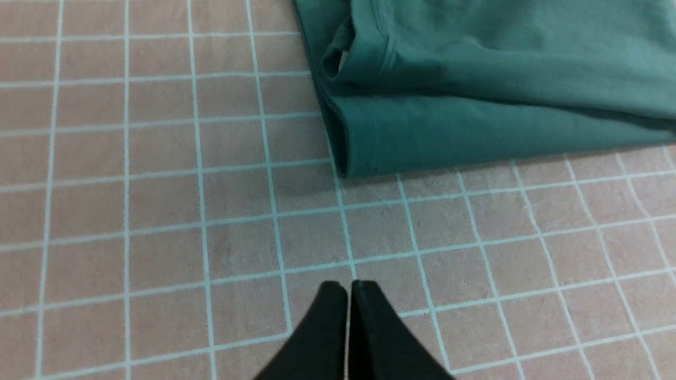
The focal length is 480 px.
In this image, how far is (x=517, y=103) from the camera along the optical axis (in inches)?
14.50

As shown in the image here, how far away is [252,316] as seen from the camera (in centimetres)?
29.9

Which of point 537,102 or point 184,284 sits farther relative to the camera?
point 537,102

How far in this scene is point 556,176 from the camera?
38.1 centimetres

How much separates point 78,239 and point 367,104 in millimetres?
210

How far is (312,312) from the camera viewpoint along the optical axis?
97mm

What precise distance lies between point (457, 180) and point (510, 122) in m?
0.06

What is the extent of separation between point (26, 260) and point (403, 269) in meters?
0.24

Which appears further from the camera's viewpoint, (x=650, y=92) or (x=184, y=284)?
(x=650, y=92)

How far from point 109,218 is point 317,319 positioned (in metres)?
0.26

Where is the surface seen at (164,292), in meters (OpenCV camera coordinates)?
(-0.109, 0.060, 0.297)

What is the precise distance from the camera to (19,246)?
0.971ft

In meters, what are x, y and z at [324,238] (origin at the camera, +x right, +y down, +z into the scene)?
(-0.011, 0.029, 0.328)

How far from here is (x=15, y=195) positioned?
0.31 m

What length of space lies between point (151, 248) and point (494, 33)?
30.5 centimetres

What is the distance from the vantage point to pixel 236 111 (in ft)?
1.18

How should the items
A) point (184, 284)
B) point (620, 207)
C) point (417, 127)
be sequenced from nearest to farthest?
point (184, 284), point (417, 127), point (620, 207)

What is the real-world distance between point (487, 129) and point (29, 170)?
317 millimetres

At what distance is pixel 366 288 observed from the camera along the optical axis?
11.0 centimetres

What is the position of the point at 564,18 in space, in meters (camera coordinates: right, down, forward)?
(0.182, -0.145, 0.390)

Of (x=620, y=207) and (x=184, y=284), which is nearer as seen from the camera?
(x=184, y=284)

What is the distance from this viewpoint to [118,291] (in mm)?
293

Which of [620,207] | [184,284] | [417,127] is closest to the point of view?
[184,284]
